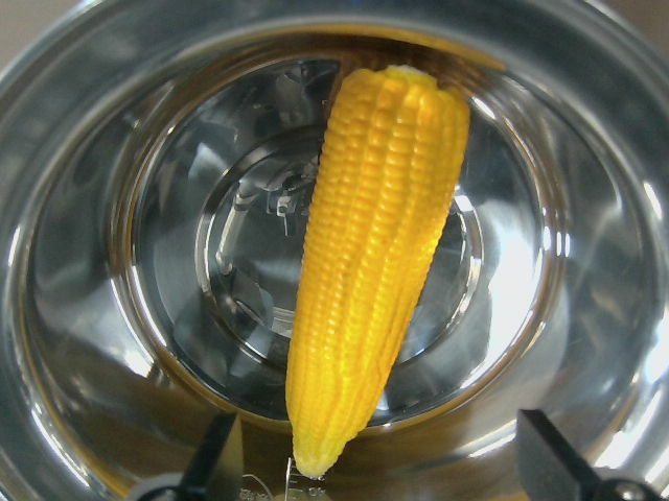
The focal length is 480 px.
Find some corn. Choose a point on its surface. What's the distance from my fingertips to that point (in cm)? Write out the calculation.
Where the fingertips would meet: pixel (374, 425), depth ≈ 16.0 cm
Corn: pixel (395, 135), depth ≈ 15.1 cm
Forward = object depth − fingertip depth = 15.1 − 16.0 = -0.9 cm
Right of the fingertips ≈ 0.6 cm
Down from the fingertips ≈ -9.4 cm
Straight-line distance = √(forward² + right² + down²) = √((-0.9)² + 0.6² + (-9.4)²) = 9.5 cm
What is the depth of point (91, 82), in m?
0.11
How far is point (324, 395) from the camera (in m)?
0.19
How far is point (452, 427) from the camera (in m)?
0.24
